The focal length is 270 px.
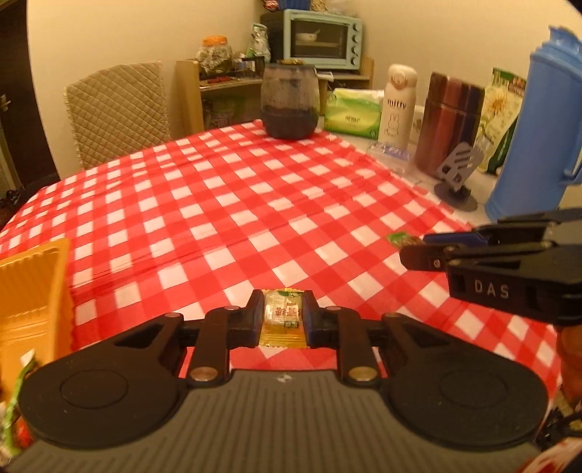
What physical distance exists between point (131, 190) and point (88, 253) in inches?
5.70

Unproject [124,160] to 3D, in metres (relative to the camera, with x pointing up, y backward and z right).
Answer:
(0.150, -0.501, -0.345)

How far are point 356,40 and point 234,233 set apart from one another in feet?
4.309

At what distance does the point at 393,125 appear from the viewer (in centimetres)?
48.7

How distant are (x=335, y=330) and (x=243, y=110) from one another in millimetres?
1462

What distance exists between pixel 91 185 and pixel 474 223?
68.4 cm

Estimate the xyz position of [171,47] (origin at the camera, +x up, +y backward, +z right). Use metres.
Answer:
(0.863, -0.995, -0.530)

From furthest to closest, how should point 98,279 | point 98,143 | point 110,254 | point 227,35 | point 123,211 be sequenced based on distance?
1. point 227,35
2. point 98,143
3. point 123,211
4. point 110,254
5. point 98,279

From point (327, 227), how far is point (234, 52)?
1245 mm

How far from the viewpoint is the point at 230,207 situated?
36.2 cm

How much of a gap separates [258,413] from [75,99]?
3.919ft

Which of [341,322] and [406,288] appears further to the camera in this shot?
[406,288]

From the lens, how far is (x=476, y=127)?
38.2 centimetres

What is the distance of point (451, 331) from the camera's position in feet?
0.699

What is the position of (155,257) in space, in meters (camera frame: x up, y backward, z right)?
(-0.032, -0.287, -0.148)

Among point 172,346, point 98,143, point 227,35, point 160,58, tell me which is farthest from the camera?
point 227,35

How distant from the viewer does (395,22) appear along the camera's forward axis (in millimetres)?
901

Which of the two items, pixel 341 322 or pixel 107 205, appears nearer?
pixel 341 322

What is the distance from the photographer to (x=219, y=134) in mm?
581

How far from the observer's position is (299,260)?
0.290 meters

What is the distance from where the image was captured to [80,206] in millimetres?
365

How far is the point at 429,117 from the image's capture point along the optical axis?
417 millimetres

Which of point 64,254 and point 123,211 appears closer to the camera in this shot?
point 64,254
